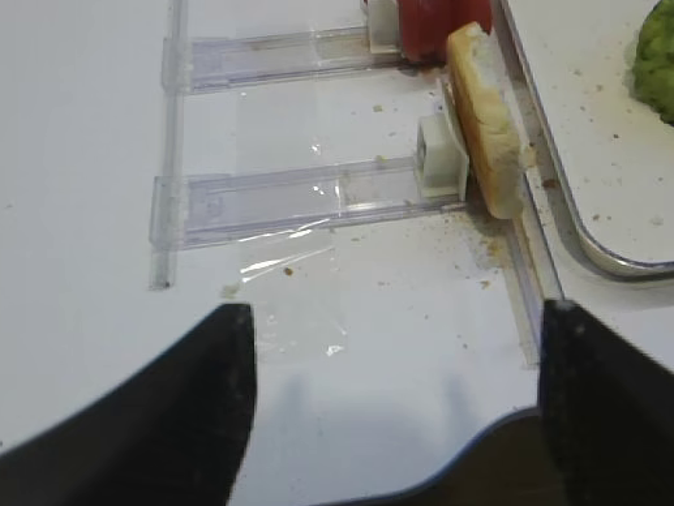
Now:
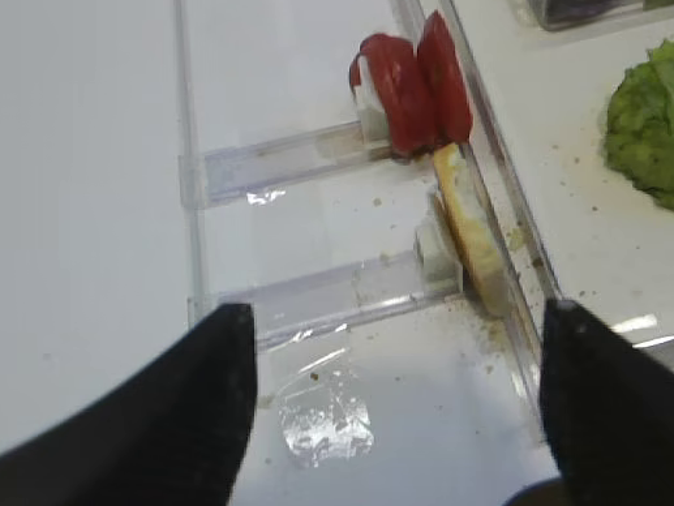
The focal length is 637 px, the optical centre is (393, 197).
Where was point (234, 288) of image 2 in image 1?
[207, 174]
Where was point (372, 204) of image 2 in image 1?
[372, 109]
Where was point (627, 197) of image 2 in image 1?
[652, 128]
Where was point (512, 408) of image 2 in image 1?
[508, 326]
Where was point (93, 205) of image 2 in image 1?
[63, 77]
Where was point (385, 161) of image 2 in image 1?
[390, 69]
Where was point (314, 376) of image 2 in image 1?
[288, 271]
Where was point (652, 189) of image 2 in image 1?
out of view
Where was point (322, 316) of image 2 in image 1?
[304, 213]
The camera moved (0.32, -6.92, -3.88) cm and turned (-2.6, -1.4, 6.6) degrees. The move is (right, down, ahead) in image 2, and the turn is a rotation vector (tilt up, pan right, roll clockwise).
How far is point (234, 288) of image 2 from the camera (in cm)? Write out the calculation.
Match in image 1: (207, 174)
Lens distortion: small
Corrected for the turn = (207, 174) rotated by (2.6, 1.4, -6.6) degrees = (220, 166)
Disparity in y = 166 - 288 = -122 px
Pixels from centre = 166 - 197 = -31 px
Depth = (focal length × move down - pixels from centre × move ahead) / disparity = (637 × (-6.92) - (-31) × (-3.88)) / (-122) = (-4408.04 - 120.28) / (-122) = -4528.32 / (-122) = 37.1 cm
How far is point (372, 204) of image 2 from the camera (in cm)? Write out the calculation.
Match in image 1: (372, 109)
Lens distortion: small
Corrected for the turn = (372, 109) rotated by (2.6, 1.4, -6.6) degrees = (376, 82)
Disparity in y = 82 - 204 = -122 px
Pixels from centre = 82 - 197 = -115 px
Depth = (focal length × move down - pixels from centre × move ahead) / disparity = (637 × (-6.92) - (-115) × (-3.88)) / (-122) = (-4408.04 - 446.2) / (-122) = -4854.24 / (-122) = 39.8 cm
